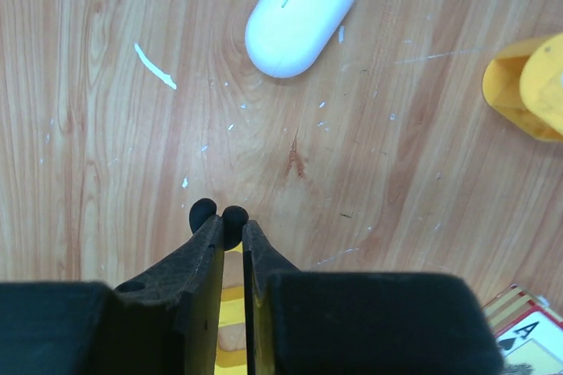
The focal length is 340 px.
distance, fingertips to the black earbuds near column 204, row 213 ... 16 mm
